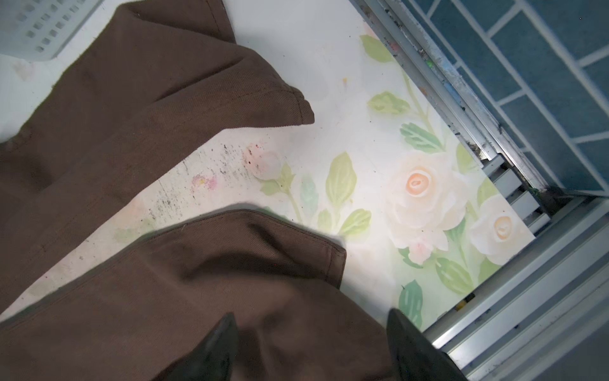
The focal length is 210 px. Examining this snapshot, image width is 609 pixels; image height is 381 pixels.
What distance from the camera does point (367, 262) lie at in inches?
8.89

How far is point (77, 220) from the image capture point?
23.8 cm

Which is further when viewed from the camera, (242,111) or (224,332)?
(242,111)

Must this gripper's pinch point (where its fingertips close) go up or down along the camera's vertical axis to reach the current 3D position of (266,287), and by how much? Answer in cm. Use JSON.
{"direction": "down", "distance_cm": 3.6}

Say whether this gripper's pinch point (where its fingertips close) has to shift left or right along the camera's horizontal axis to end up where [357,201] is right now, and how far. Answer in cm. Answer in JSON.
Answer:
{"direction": "right", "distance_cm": 5.4}

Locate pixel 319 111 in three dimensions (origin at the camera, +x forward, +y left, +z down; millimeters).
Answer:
(226, -13, -82)

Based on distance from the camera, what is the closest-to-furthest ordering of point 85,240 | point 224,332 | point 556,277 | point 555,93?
point 224,332 → point 555,93 → point 556,277 → point 85,240

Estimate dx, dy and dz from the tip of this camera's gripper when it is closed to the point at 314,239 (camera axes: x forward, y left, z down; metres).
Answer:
(0.131, -0.009, -0.007)

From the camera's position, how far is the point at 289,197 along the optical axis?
228 millimetres

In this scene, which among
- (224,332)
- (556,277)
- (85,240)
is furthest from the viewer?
(85,240)

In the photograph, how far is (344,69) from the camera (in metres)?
0.224

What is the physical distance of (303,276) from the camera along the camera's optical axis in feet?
0.732

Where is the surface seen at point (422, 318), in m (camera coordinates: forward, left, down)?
(0.225, -0.121, 0.120)

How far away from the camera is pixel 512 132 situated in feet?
0.852

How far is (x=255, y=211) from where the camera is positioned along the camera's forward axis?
0.229 meters

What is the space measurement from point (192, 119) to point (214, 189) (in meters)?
0.068

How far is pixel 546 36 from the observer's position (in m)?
0.176

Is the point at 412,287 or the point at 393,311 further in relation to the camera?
the point at 412,287

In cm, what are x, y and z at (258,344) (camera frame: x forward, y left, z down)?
(21.6, 5.0, 14.0)

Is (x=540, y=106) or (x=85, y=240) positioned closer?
(x=540, y=106)

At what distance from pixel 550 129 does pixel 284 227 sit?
0.291 meters

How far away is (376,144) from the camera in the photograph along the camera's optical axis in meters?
0.224

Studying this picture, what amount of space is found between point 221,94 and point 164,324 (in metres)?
0.233

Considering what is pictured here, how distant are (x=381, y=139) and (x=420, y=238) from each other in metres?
0.105

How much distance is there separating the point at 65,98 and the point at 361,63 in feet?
1.058

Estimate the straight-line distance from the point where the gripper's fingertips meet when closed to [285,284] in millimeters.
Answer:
125

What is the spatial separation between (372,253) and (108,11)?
0.375m
